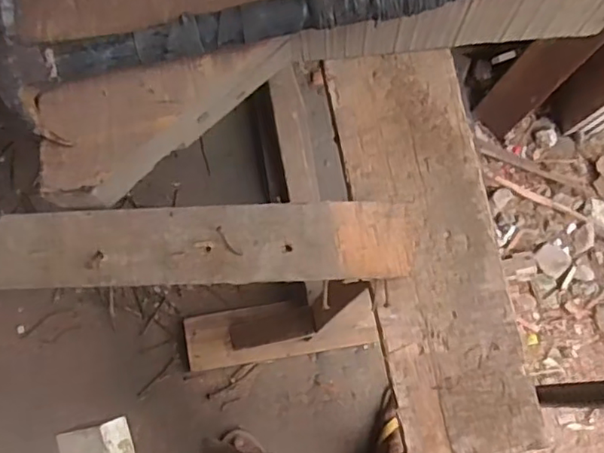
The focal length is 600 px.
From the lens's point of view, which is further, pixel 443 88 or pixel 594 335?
pixel 594 335

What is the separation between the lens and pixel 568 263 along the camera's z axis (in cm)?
128.1

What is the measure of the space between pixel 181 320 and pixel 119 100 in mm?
845

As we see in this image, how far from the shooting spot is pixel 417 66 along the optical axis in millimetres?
498

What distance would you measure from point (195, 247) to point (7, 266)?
0.470ft

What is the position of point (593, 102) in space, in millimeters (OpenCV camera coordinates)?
(552, -234, 1172)

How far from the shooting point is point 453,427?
0.45m

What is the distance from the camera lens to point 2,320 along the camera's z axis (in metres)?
1.21

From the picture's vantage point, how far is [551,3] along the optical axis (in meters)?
0.45

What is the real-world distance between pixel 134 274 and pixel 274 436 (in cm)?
86.0

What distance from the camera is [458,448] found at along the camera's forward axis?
0.44 meters

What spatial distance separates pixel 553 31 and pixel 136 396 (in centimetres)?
101.7

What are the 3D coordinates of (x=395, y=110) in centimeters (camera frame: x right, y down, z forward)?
(7.6, -9.4, 49.4)

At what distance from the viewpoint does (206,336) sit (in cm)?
119.1

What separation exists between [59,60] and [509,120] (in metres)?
1.07

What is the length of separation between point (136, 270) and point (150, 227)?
0.109 ft

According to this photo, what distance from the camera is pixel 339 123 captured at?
0.49m

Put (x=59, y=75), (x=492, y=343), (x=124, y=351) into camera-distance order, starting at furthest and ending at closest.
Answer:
(x=124, y=351)
(x=492, y=343)
(x=59, y=75)

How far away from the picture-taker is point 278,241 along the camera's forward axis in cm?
43.4

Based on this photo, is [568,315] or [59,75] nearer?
[59,75]

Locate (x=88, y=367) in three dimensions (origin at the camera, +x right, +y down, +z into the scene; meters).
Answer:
(-0.443, 0.293, 1.204)

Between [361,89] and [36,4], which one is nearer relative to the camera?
[36,4]

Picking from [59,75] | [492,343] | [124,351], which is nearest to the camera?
[59,75]
